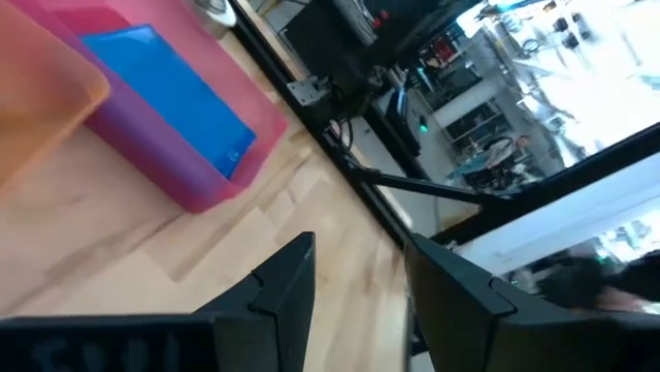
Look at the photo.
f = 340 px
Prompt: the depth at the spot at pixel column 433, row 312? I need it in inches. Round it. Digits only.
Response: 3

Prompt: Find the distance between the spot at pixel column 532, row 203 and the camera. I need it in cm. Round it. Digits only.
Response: 59

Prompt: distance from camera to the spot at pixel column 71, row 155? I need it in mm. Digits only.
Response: 282

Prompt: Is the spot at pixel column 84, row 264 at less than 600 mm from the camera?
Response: yep

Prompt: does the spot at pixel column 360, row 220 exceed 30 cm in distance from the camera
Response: yep

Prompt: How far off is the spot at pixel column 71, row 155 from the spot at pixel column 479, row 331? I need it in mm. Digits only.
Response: 338

